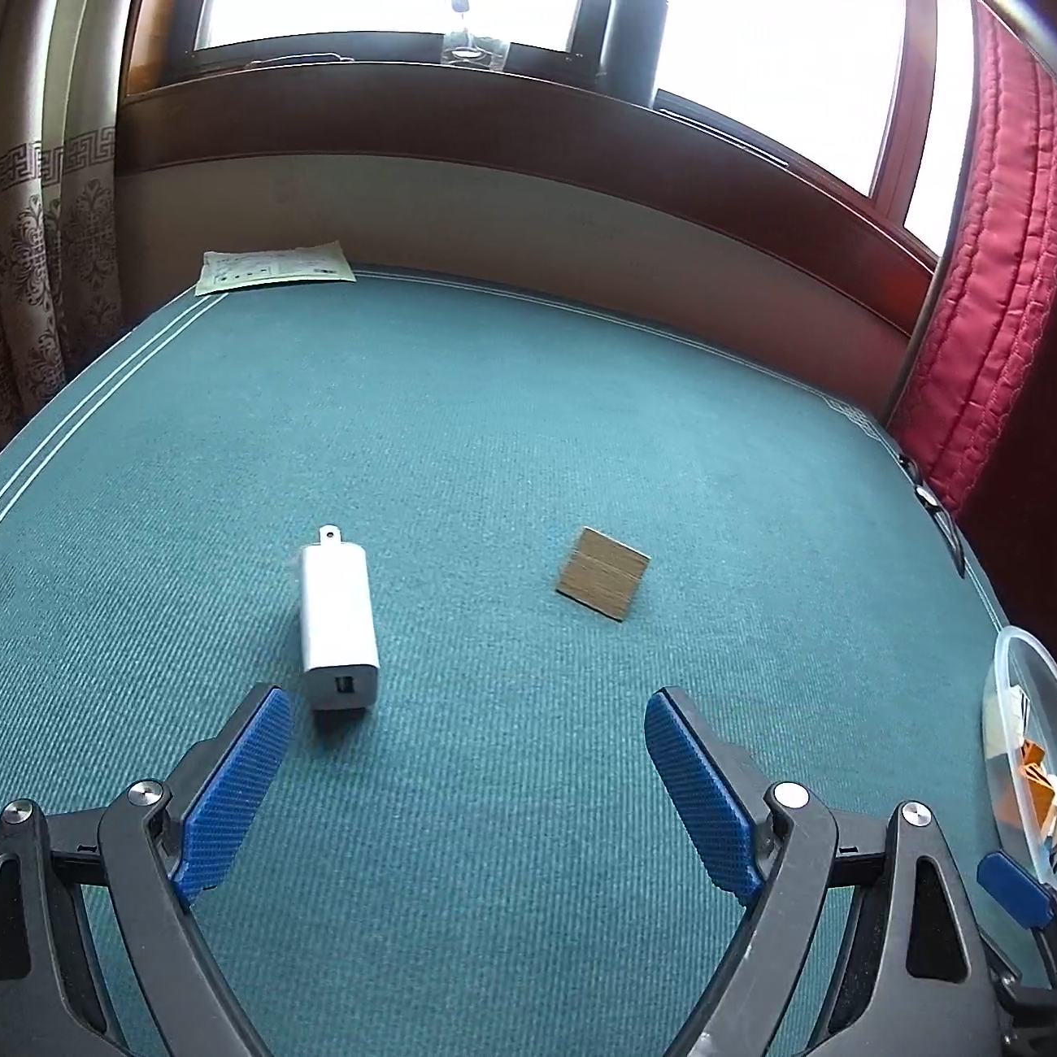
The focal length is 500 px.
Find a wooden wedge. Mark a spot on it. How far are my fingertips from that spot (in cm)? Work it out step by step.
Where the fingertips would meet: at (463, 679), depth ~ 13.1 cm
Wooden wedge: at (603, 573), depth ~ 18.9 cm
Ahead = object depth - fingertip depth = 18.9 - 13.1 = 5.8 cm
Right of the fingertips ~ 5.4 cm
Down from the fingertips ~ -2.5 cm
Distance = sqrt(ahead**2 + right**2 + down**2) = sqrt(5.8**2 + 5.4**2 + (-2.5)**2) = 8.3 cm
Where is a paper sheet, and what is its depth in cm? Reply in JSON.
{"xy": [274, 266], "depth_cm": 38.9}
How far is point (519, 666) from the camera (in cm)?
16.7
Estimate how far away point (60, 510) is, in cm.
17.3
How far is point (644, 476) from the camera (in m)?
0.257
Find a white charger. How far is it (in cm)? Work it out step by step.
Position in the image: (339, 622)
Opposite edges: (299, 621), (372, 619)
Size in the image = sqrt((372 - 299)**2 + (621 - 619)**2) = 73 px
Physical size ~ 2.1 cm
Depth = focal length * physical size / size in the image = 500 * 2.1 / 73 = 14.4 cm
